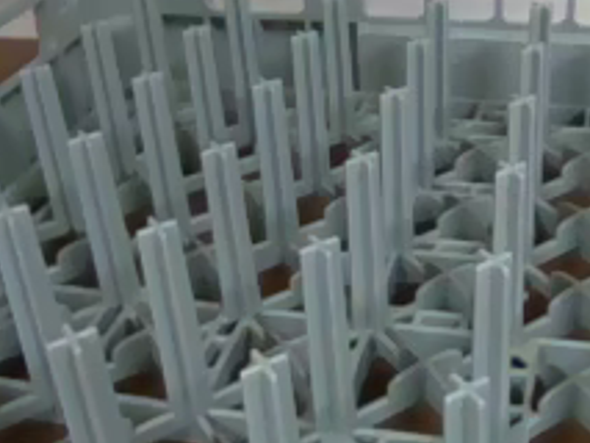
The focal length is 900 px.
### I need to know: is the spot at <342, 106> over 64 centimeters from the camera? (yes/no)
no

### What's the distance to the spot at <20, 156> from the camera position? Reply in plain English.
48.9 centimeters, roughly.

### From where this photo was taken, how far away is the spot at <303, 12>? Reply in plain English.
About 52.4 centimeters from the camera.

